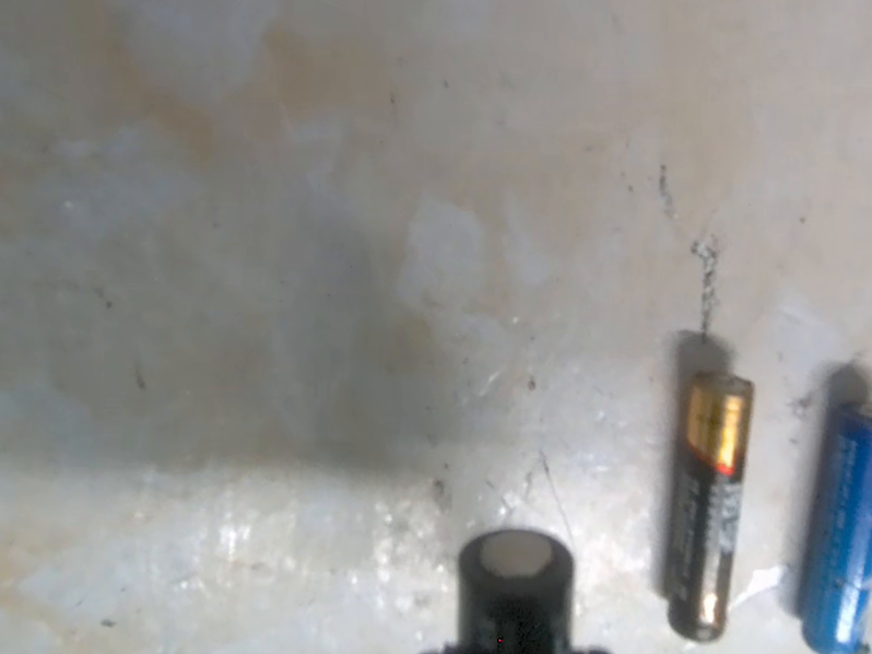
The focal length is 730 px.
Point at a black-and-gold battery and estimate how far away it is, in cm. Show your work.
Location: (722, 397)
Opposite edges: (691, 638), (722, 373)
Size in pixels = sqrt((722 - 691)^2 + (638 - 373)^2) = 267 px
Actual size ≈ 4.4 cm
Depth = focal length * actual size / size in pixels = 730 * 4.4 / 267 = 12.0 cm
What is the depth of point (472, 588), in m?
0.08
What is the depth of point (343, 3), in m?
0.11
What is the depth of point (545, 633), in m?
0.08
